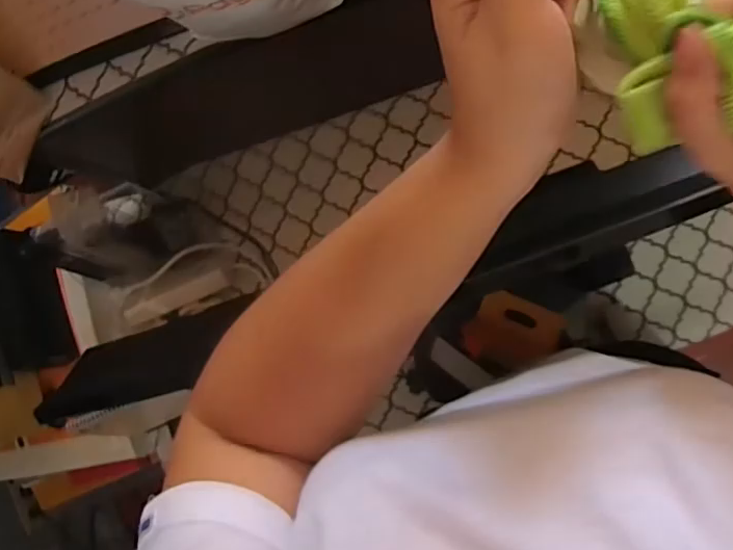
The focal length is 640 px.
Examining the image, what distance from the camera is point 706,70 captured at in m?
0.185

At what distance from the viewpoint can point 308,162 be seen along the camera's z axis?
91.1cm

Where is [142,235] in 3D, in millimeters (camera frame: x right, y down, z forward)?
(-293, -33, 792)

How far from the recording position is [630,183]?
0.400 meters

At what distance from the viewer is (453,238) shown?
26.7 centimetres

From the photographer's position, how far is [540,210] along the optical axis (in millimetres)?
417

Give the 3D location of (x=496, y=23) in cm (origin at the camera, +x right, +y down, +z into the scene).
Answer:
(4.2, -8.5, 20.1)

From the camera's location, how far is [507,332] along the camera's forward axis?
61.4 cm

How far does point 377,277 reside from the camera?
275 millimetres

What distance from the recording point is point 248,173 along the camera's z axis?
3.055 feet

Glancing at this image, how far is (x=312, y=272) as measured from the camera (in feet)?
0.957
